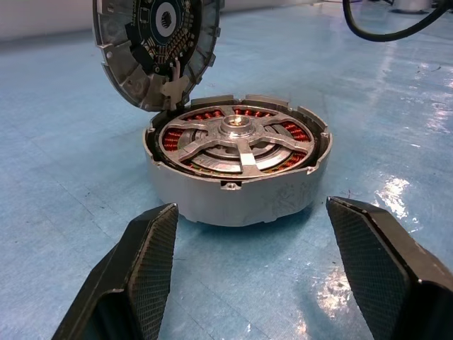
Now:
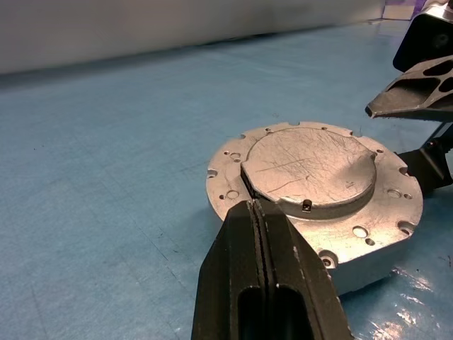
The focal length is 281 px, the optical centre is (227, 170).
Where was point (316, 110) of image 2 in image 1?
[252, 81]
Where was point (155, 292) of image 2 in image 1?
[78, 243]
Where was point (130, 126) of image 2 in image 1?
[62, 100]
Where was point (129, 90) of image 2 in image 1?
[62, 67]
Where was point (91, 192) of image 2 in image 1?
[15, 162]
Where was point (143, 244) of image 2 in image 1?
[69, 203]
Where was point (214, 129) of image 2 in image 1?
hidden
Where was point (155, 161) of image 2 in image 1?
[86, 131]
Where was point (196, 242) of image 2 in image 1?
[123, 197]
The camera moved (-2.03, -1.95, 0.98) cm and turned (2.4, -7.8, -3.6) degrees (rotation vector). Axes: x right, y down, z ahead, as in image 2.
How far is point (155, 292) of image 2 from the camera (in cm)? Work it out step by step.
Same point in image 1: (78, 243)
Lens distortion: small
With the camera's turn undone = (78, 243) rotated by (-2.4, 7.8, 3.6) degrees = (118, 243)
Parallax in y = 243 - 292 = -49 px
Pixels from centre = 243 - 170 = 73 px
Depth = (focal length * move down - pixels from centre * move ahead) / parallax = (281 * (-1.95) - 73 * 0.98) / (-49) = (-547.95 - 71.54) / (-49) = -619.49 / (-49) = 12.6 cm
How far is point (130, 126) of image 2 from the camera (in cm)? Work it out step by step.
Same point in image 1: (62, 100)
Lens distortion: small
With the camera's turn undone = (62, 100) rotated by (-2.4, 7.8, 3.6) degrees = (115, 108)
Parallax in y = 108 - 126 = -18 px
Pixels from centre = 108 - 170 = -62 px
Depth = (focal length * move down - pixels from centre * move ahead) / parallax = (281 * (-1.95) - (-62) * 0.98) / (-18) = (-547.95 - (-60.76)) / (-18) = -487.19 / (-18) = 27.1 cm
